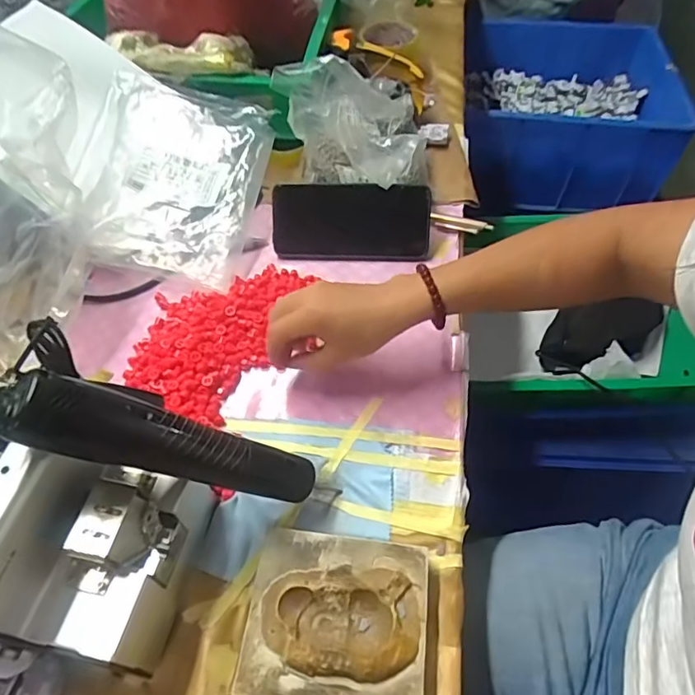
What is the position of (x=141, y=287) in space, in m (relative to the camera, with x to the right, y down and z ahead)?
(-0.220, -0.064, 0.565)

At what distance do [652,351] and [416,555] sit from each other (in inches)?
27.52

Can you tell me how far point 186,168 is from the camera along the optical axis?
2.017 ft

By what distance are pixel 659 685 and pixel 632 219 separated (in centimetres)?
32.7

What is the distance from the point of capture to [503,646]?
425mm

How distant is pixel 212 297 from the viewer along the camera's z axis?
21.27 inches

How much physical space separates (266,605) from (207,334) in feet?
0.83

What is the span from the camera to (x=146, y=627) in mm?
361

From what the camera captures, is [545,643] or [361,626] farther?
[545,643]

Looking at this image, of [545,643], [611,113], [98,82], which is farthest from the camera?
[611,113]

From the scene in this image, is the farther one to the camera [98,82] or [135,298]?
[98,82]

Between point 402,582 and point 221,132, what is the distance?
1.779 ft

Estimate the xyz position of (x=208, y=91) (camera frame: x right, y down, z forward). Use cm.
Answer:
(-17.6, -32.4, 67.3)

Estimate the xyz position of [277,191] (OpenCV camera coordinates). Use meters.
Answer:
(-0.078, -0.173, 0.590)

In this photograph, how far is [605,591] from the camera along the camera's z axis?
0.45 meters

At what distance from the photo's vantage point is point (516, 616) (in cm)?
43.7

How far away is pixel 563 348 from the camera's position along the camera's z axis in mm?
879

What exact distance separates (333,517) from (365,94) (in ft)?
1.62

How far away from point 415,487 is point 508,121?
1007 mm

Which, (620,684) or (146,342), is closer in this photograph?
(620,684)

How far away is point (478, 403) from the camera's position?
2.614ft

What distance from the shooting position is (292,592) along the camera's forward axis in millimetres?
354

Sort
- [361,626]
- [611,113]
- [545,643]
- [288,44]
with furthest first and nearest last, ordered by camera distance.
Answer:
[611,113] > [288,44] > [545,643] > [361,626]
